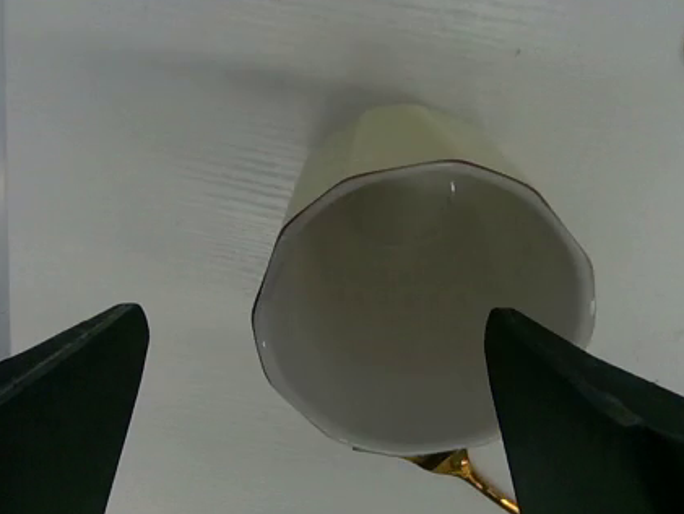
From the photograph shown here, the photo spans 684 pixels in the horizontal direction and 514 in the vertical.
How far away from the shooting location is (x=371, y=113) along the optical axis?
256 millimetres

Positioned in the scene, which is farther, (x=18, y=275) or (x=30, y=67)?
(x=18, y=275)

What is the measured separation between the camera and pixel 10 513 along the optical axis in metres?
0.090

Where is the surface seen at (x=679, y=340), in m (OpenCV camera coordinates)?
(0.157, 0.039, 0.294)

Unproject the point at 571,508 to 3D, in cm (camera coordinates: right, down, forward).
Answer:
(3.5, 3.8, 9.7)

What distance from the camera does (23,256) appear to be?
0.951 feet

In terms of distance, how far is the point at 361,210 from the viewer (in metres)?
0.272

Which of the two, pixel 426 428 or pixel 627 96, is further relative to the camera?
pixel 627 96

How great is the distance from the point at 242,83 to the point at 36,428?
187mm

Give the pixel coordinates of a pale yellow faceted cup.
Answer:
(419,317)

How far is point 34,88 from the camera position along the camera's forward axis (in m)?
0.261

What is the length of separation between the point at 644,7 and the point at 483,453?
0.707 feet

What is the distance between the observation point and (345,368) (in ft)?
0.652

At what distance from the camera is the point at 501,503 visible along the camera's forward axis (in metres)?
0.332

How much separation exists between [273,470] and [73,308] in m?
0.130

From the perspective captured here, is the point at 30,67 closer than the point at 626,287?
Yes

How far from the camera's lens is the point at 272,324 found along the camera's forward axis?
171 mm

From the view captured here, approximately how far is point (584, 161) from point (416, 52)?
8.4 cm
